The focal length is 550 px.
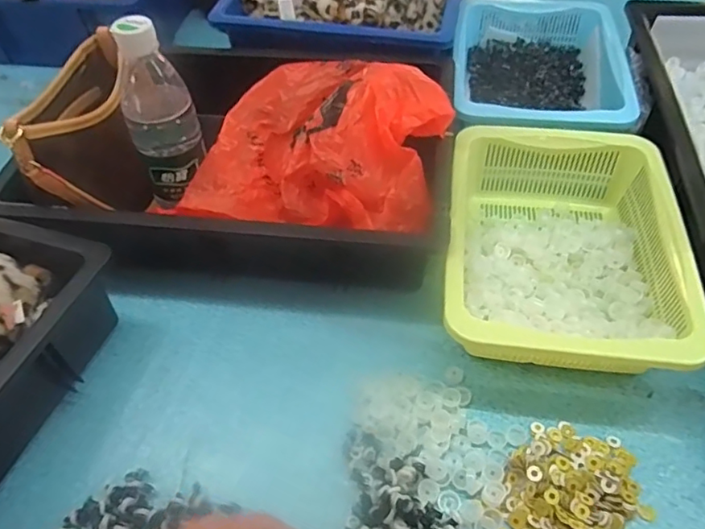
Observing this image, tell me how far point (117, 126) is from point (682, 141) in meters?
0.570

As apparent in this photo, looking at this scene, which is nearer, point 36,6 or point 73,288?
point 73,288

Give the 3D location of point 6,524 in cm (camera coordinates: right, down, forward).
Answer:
(-25.9, 19.5, 40.8)

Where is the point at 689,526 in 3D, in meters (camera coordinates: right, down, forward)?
(0.252, 0.197, 0.406)

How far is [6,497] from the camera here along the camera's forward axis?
424mm

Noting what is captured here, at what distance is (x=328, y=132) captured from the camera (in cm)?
57.0

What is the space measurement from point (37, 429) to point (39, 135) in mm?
254

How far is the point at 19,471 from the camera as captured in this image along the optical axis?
1.436 ft

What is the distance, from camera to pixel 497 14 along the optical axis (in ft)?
2.754

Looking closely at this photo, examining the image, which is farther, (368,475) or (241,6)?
(241,6)

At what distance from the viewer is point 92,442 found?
45.3 centimetres

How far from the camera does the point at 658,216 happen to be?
53.0 centimetres

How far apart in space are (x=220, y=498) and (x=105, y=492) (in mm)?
88

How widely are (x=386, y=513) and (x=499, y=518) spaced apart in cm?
8.5

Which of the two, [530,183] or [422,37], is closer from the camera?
[530,183]

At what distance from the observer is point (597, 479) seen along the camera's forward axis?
418 mm

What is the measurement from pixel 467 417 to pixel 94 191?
1.369 ft

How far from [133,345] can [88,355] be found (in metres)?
0.039

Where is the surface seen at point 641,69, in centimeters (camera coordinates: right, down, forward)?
(35.1, -23.6, 67.8)

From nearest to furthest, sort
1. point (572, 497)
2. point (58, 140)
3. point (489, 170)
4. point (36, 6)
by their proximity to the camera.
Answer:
point (572, 497) → point (58, 140) → point (489, 170) → point (36, 6)

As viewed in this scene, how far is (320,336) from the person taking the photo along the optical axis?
52.3cm

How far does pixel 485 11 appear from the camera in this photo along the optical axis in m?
0.844

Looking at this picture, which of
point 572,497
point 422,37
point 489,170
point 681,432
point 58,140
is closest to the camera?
point 572,497
